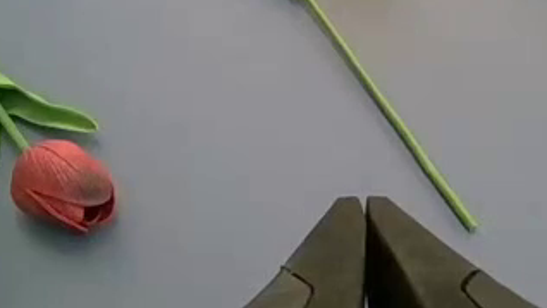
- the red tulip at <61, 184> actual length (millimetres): 43
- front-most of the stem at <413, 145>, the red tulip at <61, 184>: red tulip
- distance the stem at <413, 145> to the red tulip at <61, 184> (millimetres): 157
